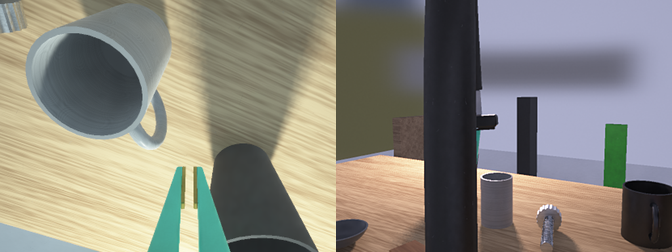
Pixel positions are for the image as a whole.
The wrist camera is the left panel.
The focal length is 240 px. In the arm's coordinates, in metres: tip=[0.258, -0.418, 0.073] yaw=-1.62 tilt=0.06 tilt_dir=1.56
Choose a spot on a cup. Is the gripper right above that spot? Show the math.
Cup: pixel (260, 215)
Going straight down, the gripper lands at: (197, 89)
Error right in the picture ≈ 0.050 m
Error up in the picture ≈ -0.051 m
Picture right, in the arm's axes = (cos(yaw), sin(yaw)) = (cos(-1.62), sin(-1.62)) = (-0.049, -0.999)
Picture up, in the arm's axes = (-sin(yaw), cos(yaw)) = (0.999, -0.049)
Move = error right * picture right + error up * picture up = 0.050 * (-0.049, -0.999) + (-0.051) * (0.999, -0.049) = (-0.053, -0.047) m
Goal = tip + move = (0.258, -0.418) + (-0.053, -0.047) = (0.205, -0.465) m
Length of the move = sqrt((-0.053)^2 + (-0.047)^2) = 0.071 m
Lined up (within 0.02 m)? 0.071 >= 0.02, so no
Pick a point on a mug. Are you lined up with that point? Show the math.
Mug: pixel (102, 75)
Going straight down, the gripper lands at: (197, 89)
Error right in the picture ≈ -0.079 m
Error up in the picture ≈ 0.022 m
Picture right, in the arm's axes = (cos(yaw), sin(yaw)) = (cos(-1.62), sin(-1.62)) = (-0.049, -0.999)
Picture up, in the arm's axes = (-sin(yaw), cos(yaw)) = (0.999, -0.049)
Move = error right * picture right + error up * picture up = -0.079 * (-0.049, -0.999) + 0.022 * (0.999, -0.049) = (0.026, 0.078) m
Goal = tip + move = (0.258, -0.418) + (0.026, 0.078) = (0.284, -0.340) m
Length of the move = sqrt(0.026^2 + 0.078^2) = 0.082 m
Lined up (within 0.02 m)? 0.082 >= 0.02, so no
